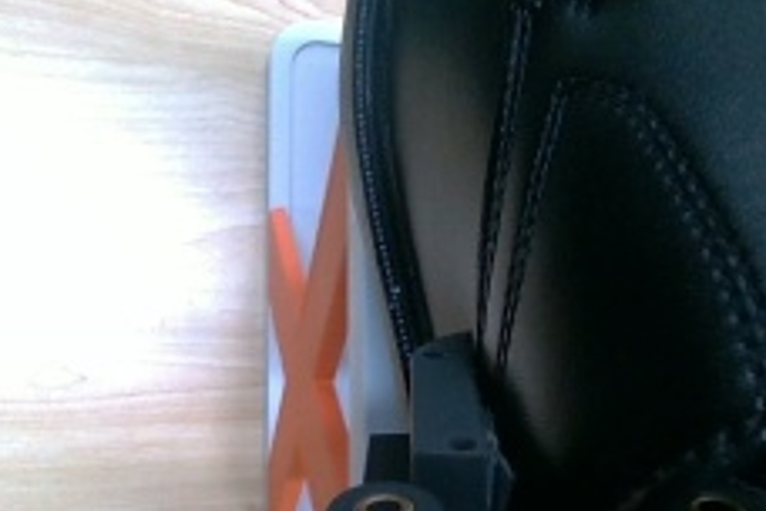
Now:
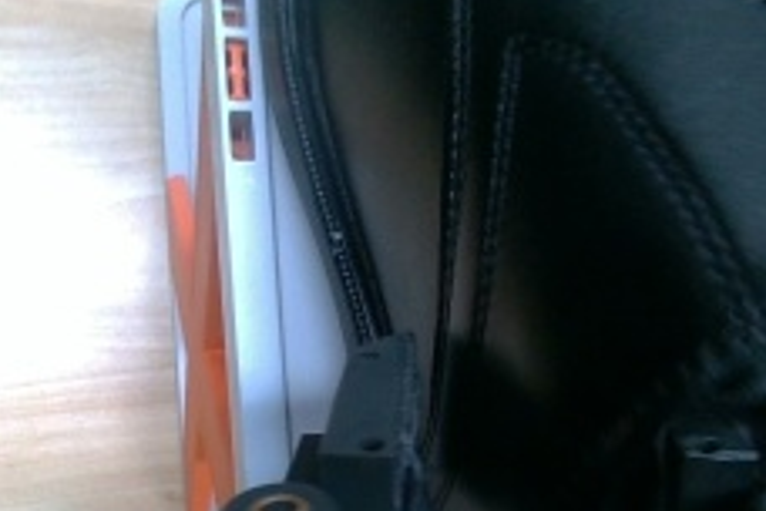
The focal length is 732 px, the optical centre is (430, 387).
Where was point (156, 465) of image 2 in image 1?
[240, 478]
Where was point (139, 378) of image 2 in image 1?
[230, 395]
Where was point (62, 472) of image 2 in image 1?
[155, 478]
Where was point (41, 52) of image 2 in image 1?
[164, 89]
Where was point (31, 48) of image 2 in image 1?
[155, 85]
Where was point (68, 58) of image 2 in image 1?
[187, 95]
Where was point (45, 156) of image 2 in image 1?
[160, 184]
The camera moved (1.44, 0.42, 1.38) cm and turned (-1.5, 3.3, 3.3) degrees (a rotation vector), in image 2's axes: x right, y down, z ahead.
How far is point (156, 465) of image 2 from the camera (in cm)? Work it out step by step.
Same point in image 1: (240, 478)
Lens distortion: small
Without the rotation = (240, 478) rotated by (1.5, -3.3, -3.3) degrees = (200, 472)
Disparity in x = 200 − 156 = 44 px
Pixels from centre = 200 − 430 = -230 px
Depth = (focal length × move right − pixels from centre × move ahead) / disparity = (732 × 1.44 − (-230) × 1.38) / 44 = (1054.08 − (-317.4)) / 44 = 1371.48 / 44 = 31.2 cm
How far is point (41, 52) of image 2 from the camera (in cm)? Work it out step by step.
Same point in image 1: (164, 89)
Lens distortion: small
Without the rotation = (164, 89) rotated by (1.5, -3.3, -3.3) degrees = (94, 77)
Disparity in x = 94 − 41 = 53 px
Pixels from centre = 94 − 430 = -336 px
Depth = (focal length × move right − pixels from centre × move ahead) / disparity = (732 × 1.44 − (-336) × 1.38) / 53 = (1054.08 − (-463.68)) / 53 = 1517.76 / 53 = 28.6 cm
